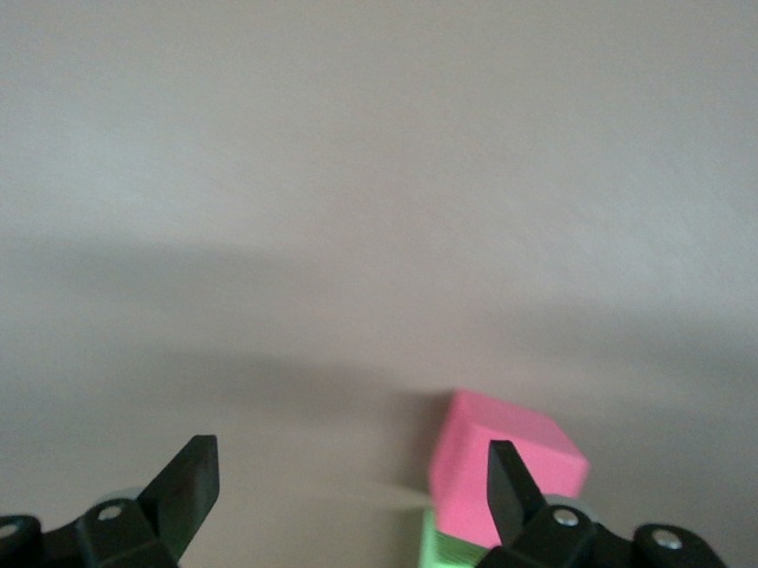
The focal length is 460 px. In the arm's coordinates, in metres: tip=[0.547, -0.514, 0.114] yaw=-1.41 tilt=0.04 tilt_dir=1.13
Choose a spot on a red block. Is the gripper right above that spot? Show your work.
Red block: at (466, 479)
Going straight down, the gripper lands at: (372, 377)
Error right in the picture ≈ 0.048 m
Error up in the picture ≈ -0.036 m
Picture right, in the arm's axes = (cos(yaw), sin(yaw)) = (cos(-1.41), sin(-1.41)) = (0.160, -0.987)
Picture up, in the arm's axes = (-sin(yaw), cos(yaw)) = (0.987, 0.160)
Move = error right · picture right + error up · picture up = 0.048 · (0.160, -0.987) + (-0.036) · (0.987, 0.160) = (-0.028, -0.053) m
New position = tip + move = (0.547, -0.514) + (-0.028, -0.053) = (0.519, -0.567) m
Distance to move = √((-0.028)² + (-0.053)²) = 0.060 m
Lined up (within 0.02 m)? 0.060 ≥ 0.02, so no
